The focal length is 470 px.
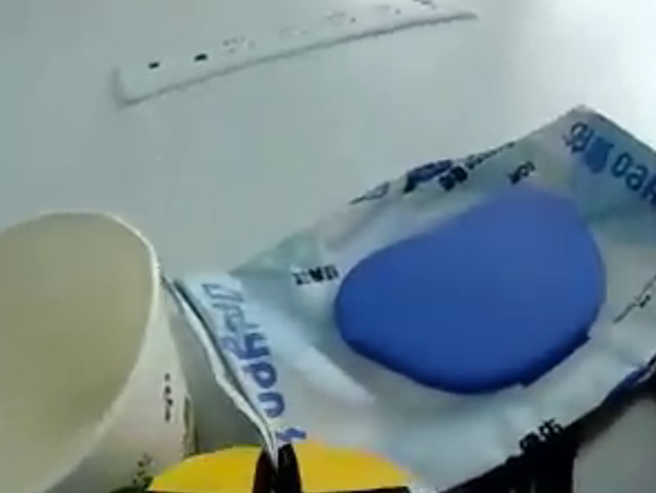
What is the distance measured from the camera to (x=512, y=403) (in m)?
0.14

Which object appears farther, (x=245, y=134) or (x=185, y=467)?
(x=245, y=134)

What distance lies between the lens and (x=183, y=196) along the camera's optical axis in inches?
8.44

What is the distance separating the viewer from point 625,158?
17.8cm

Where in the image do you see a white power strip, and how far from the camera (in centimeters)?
(294, 49), 30.3 centimeters

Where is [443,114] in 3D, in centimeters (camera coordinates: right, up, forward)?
(6.7, 7.4, 25.5)

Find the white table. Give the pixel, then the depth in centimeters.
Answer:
[172, 176], 22.4 centimeters

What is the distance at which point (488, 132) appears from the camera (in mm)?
245

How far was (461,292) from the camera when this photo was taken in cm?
16.0

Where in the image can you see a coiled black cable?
(617, 476)

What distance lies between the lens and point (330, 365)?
14.9 centimetres

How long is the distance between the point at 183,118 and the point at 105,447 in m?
0.22

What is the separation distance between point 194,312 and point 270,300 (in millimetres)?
28

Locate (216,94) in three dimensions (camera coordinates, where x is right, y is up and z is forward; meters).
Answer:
(-0.066, 0.093, 0.270)

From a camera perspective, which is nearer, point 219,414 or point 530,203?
point 219,414

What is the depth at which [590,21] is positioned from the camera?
0.36m

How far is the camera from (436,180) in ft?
0.66

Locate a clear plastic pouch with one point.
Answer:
(483, 287)

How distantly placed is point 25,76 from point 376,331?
13.72 inches

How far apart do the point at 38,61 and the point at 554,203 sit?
0.40 m
